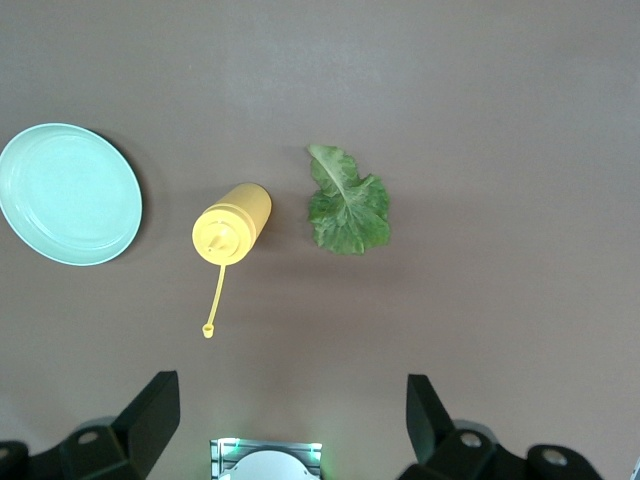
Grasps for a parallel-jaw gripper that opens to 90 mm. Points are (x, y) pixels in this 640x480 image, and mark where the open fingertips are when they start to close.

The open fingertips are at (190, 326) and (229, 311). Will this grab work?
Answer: No

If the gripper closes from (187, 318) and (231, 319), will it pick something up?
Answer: No

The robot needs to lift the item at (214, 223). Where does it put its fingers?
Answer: [[184, 230], [261, 255]]

